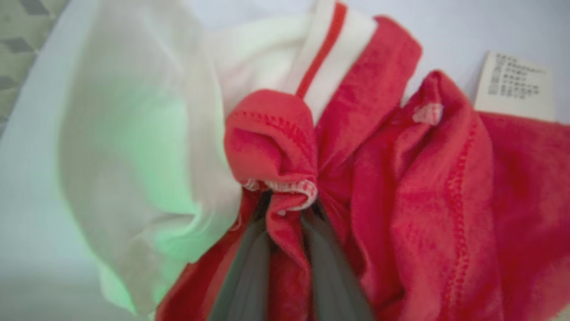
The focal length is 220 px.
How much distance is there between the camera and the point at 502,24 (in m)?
0.102

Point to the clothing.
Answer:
(445, 200)

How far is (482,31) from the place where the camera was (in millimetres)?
102

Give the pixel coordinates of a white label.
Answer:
[515,84]
